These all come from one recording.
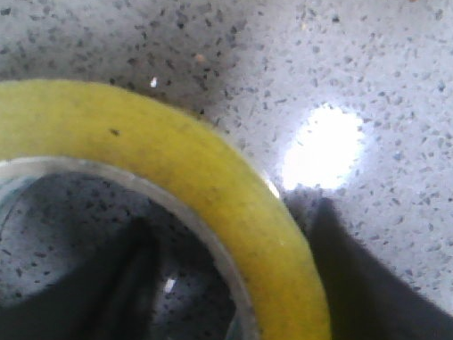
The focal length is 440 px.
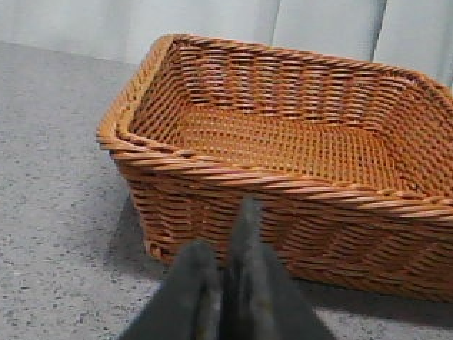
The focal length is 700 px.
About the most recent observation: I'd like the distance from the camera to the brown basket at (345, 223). Somewhere near 32.6cm.
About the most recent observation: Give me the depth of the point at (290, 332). 8.4cm, roughly.
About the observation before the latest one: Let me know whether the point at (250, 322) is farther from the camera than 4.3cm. yes
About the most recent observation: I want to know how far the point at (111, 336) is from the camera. About 29.6cm from the camera.
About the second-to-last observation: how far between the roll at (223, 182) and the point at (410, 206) approx 7.5cm
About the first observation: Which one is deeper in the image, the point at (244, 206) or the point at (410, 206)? The point at (410, 206), by depth.
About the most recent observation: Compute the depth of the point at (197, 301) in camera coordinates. About 9.4cm.
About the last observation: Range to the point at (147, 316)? 9.0cm.
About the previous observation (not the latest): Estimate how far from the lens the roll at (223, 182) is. Close to 8.5cm.
